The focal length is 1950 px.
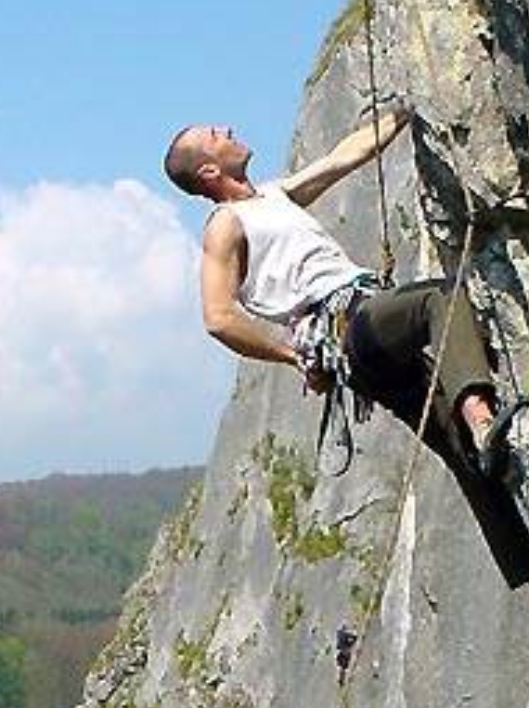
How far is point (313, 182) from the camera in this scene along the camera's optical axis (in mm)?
9079

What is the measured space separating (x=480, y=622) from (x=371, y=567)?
9.86 metres

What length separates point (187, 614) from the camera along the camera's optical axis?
1448 inches

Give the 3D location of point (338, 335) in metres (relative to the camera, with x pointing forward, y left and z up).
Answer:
(8.71, -0.33, 0.08)

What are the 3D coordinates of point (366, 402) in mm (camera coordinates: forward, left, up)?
(8859, -463, -222)

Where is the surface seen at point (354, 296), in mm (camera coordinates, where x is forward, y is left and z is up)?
(8632, -401, 253)

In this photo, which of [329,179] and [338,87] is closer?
[329,179]

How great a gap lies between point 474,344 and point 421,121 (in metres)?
1.13

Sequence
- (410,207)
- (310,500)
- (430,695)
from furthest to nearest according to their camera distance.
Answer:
(310,500) → (410,207) → (430,695)

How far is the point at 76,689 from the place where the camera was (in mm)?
70778

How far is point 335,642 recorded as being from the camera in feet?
92.3

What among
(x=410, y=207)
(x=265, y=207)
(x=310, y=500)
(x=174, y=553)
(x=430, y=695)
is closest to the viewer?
(x=265, y=207)

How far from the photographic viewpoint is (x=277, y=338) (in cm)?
889

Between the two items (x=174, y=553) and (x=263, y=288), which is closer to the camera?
(x=263, y=288)

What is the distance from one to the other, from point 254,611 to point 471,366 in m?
24.6

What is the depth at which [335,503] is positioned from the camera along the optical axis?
99.8 ft

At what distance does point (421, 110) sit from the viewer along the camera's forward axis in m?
8.90

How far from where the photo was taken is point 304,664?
29.4m

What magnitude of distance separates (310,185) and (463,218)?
0.73 metres

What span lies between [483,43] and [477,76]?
151 millimetres

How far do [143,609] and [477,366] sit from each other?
34.5 meters

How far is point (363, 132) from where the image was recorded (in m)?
9.16

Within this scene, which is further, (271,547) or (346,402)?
(271,547)
